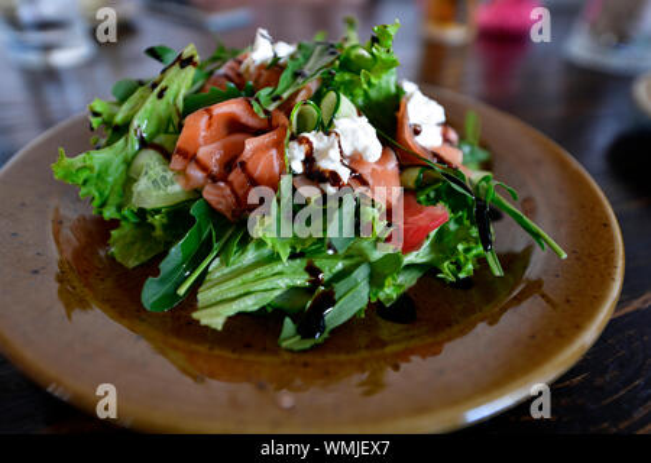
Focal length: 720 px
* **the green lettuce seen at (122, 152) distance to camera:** 29 cm
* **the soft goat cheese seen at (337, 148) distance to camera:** 27 cm
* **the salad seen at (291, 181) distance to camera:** 27 cm
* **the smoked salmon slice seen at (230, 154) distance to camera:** 29 cm
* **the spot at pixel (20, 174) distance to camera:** 31 cm
